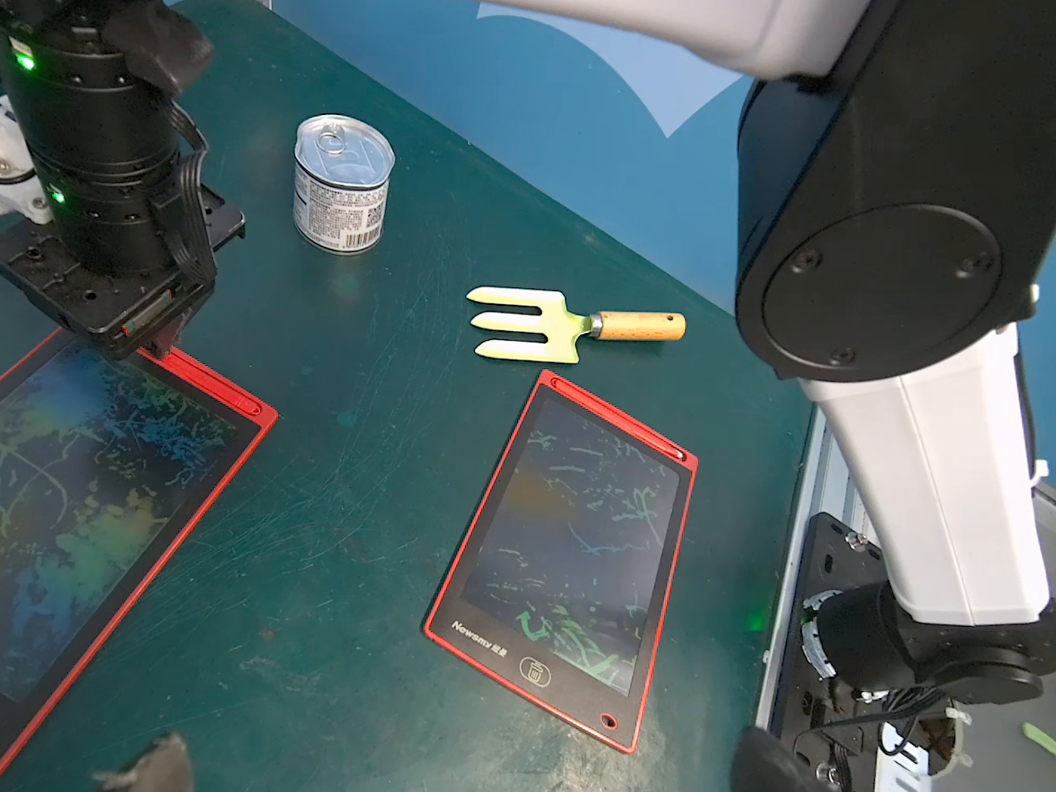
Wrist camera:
Q: Do you know how wide the small silver tin can is? No need to be exact.
A: Maybe 0.07 m.
Q: Which is closer: the wooden handle, the small silver tin can?
A: The small silver tin can is in front.
